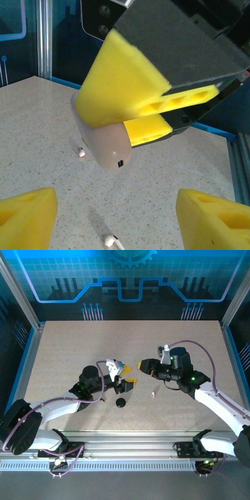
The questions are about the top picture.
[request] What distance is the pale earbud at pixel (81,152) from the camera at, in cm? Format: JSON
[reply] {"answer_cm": 42.4}
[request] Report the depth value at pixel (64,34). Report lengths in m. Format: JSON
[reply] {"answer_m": 0.711}
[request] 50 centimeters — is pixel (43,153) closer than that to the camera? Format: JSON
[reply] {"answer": true}
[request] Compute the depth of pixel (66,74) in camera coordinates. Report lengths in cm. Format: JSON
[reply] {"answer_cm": 78.4}
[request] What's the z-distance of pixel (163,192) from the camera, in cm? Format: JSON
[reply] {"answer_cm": 38.8}
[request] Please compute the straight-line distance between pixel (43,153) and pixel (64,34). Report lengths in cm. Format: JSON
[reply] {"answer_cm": 48.7}
